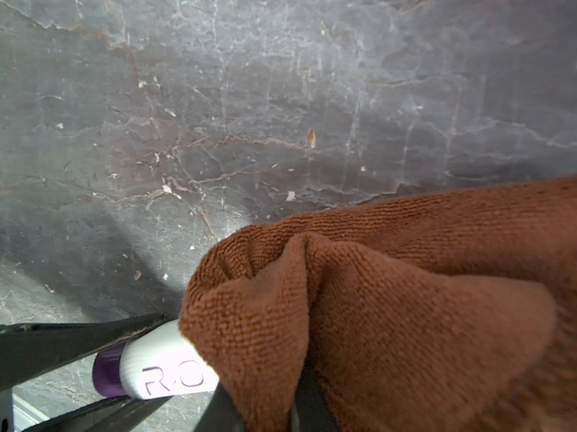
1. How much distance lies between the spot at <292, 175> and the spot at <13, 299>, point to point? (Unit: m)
0.22 m.
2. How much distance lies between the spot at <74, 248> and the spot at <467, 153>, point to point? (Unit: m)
0.21 m.
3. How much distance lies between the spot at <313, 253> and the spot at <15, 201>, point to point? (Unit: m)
0.19 m.
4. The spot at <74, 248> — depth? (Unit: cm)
14 cm.
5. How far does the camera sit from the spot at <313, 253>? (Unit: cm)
8 cm.
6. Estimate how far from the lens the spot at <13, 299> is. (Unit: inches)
6 in.
